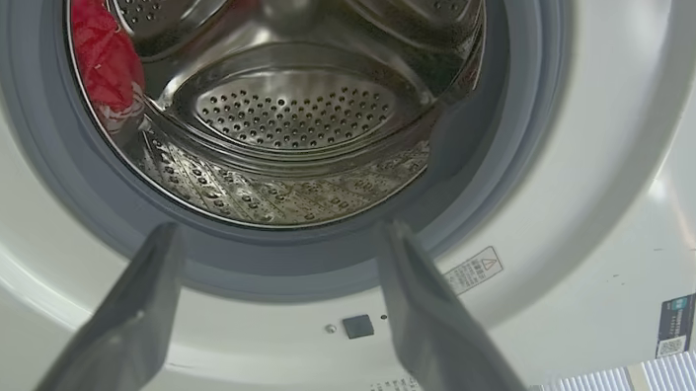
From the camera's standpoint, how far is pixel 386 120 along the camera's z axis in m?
0.754

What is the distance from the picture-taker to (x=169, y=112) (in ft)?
2.303

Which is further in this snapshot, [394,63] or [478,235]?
[394,63]

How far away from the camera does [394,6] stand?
2.142 feet

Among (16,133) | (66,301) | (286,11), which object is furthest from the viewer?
(286,11)

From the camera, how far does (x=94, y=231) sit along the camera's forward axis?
344 mm

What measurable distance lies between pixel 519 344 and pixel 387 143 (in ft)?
1.308

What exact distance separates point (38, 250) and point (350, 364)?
0.271m

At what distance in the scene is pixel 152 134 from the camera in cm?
66.7

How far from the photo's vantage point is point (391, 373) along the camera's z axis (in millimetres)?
411

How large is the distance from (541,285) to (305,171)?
450 mm

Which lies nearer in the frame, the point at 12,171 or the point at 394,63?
the point at 12,171

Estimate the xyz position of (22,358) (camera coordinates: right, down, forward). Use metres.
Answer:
(-0.281, 0.142, 0.383)

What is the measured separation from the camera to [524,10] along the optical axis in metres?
0.280

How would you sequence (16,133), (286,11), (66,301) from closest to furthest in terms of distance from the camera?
(16,133), (66,301), (286,11)

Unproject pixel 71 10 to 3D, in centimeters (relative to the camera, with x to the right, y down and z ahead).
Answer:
(-21.7, -14.7, 36.0)

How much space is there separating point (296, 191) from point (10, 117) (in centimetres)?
45.2

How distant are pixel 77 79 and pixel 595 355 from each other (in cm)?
47.2

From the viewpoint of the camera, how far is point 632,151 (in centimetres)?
32.6

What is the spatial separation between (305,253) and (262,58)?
0.379 meters

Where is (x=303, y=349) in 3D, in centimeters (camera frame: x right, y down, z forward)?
(-3.9, 13.4, 41.6)

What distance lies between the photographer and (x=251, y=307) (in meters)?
0.394

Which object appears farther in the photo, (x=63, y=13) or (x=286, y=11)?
(x=286, y=11)
